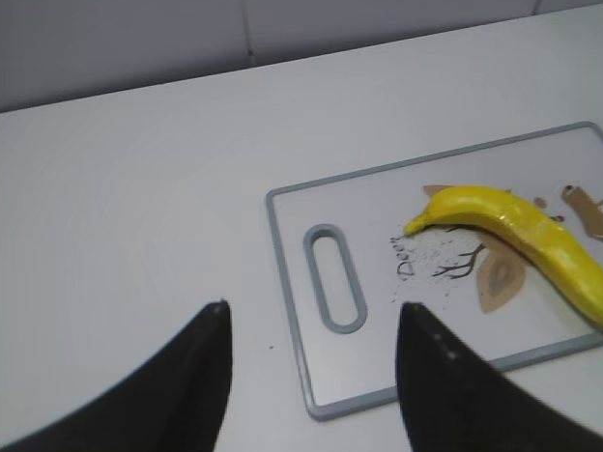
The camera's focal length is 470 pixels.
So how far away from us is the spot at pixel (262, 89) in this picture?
Approximately 23.0 in.
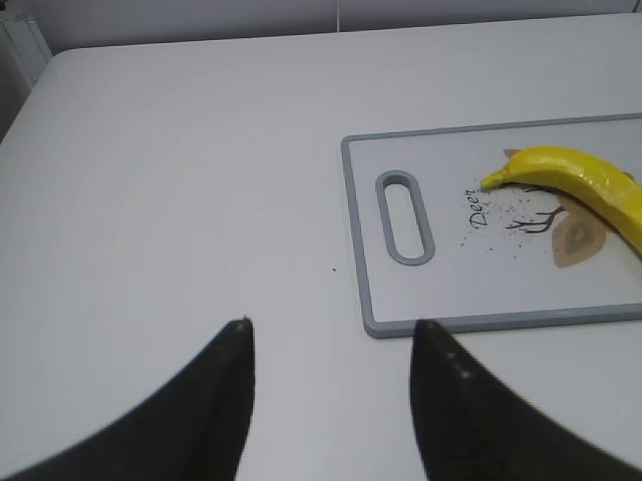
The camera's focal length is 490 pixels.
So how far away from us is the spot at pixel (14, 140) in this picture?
Approximately 21.3 in.
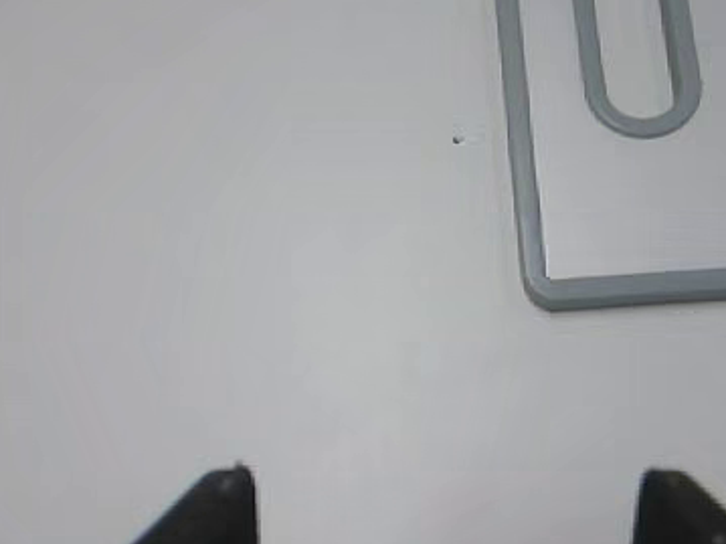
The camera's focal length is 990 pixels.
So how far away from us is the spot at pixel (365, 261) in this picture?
Approximately 13.1 in.
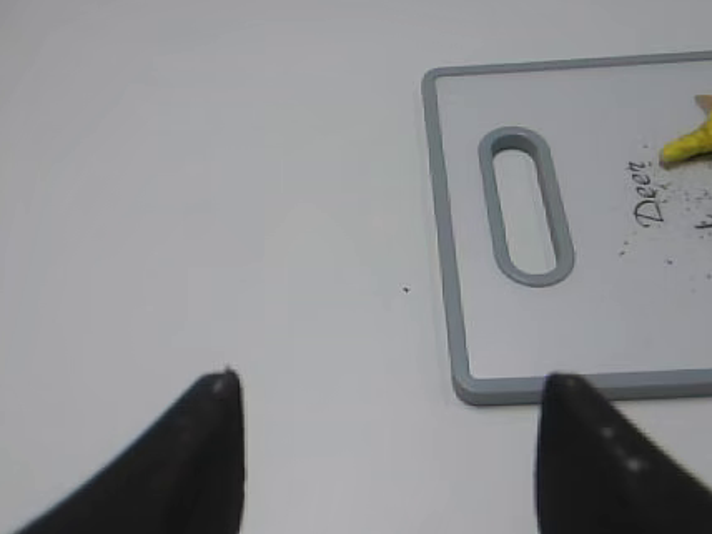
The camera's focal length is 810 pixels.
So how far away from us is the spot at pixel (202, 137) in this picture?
Approximately 19.0 in.
